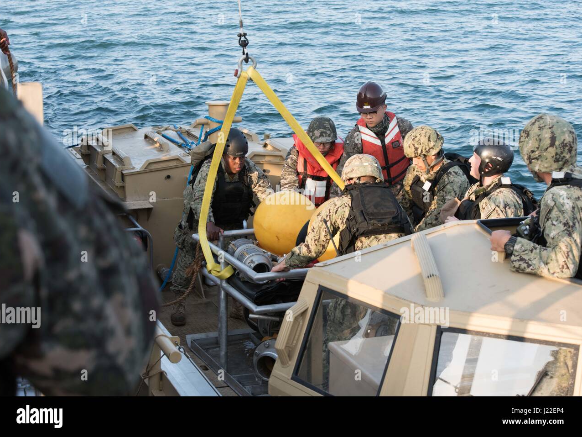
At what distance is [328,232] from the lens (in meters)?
4.92

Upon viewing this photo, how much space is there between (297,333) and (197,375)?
2.48 ft

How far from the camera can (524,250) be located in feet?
11.6

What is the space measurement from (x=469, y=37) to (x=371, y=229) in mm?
22567

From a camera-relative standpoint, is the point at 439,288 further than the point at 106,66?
No

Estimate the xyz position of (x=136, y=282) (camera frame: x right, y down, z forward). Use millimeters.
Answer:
(-254, 105, 1191)

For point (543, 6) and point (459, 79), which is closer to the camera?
point (459, 79)

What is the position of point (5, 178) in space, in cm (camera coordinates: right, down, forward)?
(-39, -5, 99)

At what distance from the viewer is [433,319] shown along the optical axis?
3220 millimetres

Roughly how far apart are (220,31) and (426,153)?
2389cm

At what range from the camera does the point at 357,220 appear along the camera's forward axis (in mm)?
4801

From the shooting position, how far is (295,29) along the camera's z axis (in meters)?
28.5

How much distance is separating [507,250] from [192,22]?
2904 cm

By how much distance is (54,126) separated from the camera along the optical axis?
17.6m

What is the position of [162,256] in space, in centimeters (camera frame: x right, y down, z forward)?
(-139, 41, 786)

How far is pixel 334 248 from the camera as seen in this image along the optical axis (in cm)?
512

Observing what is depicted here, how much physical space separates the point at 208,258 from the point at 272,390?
5.25 feet

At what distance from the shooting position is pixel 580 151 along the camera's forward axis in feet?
46.2

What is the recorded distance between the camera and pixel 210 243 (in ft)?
17.8

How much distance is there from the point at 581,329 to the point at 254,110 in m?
16.6
